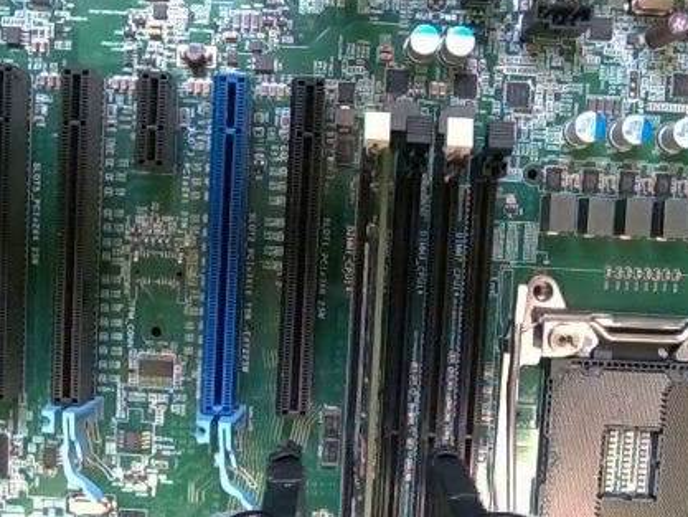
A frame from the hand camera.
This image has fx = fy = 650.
Query: What's the distance from my viewpoint to pixel (55, 279) (centimeters)? Round it.
Result: approx. 17 cm
Query: If I'm looking through this camera, how far away is pixel (230, 464) (centimeters)? Round it.
Result: approx. 17 cm
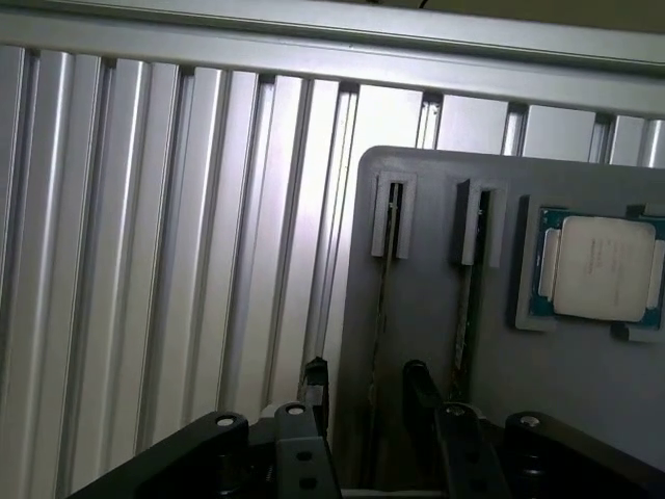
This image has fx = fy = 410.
Query: What's the distance from my viewpoint to pixel (456, 462) (centimeters)? Round it.
Result: approx. 8 cm
Query: If I'm looking through this camera, how far away is pixel (253, 148) (centimeters)? Round it.
Result: approx. 20 cm
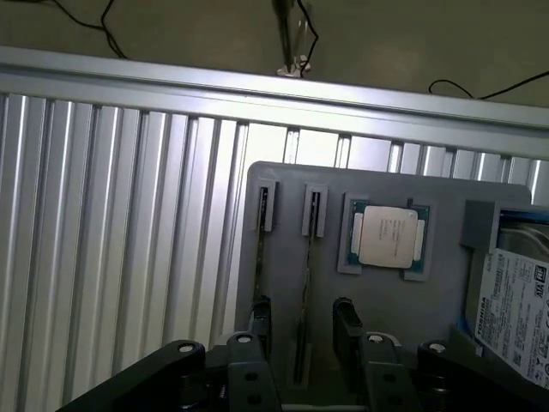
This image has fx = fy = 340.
Query: What's the distance from my viewpoint to pixel (478, 241) (centimeters)? Round it.
Result: approx. 22 cm
Query: If I'm looking through this camera, how far away is pixel (382, 146) (centimeters)? Round it.
Result: approx. 25 cm
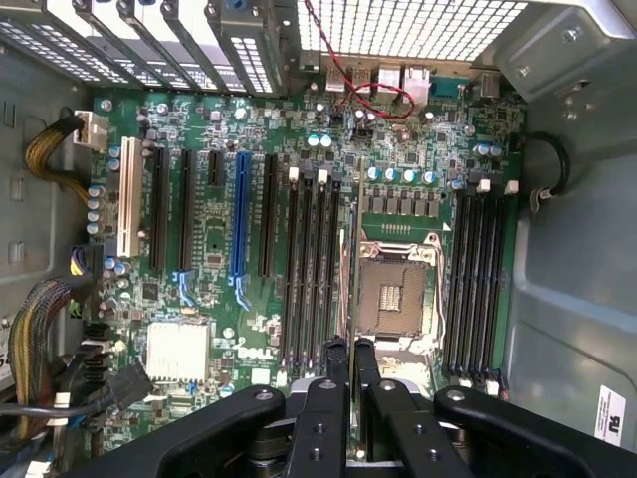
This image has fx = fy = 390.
Query: What's the distance from my viewpoint to pixel (634, 342) (centimeters)? Round it.
Result: approx. 17 cm
Query: If I'm looking through this camera, how far away is pixel (436, 318) (centimeters)? Round it.
Result: approx. 30 cm
